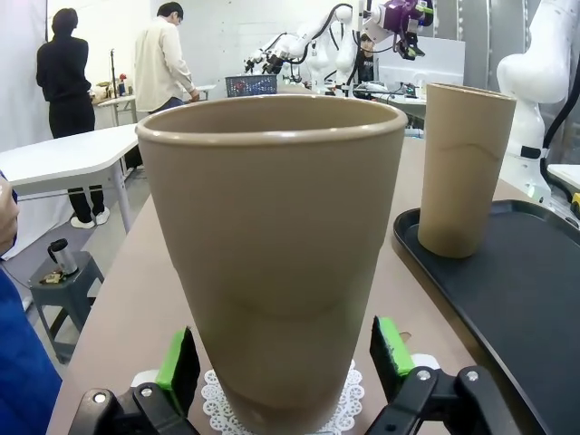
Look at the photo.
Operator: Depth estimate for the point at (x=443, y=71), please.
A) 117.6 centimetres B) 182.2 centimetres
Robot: B
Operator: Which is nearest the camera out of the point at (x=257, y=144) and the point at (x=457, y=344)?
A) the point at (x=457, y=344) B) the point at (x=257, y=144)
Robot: B
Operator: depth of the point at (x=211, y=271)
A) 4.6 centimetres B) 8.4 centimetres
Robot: B
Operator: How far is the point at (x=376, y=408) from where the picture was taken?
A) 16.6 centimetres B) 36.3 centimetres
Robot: A
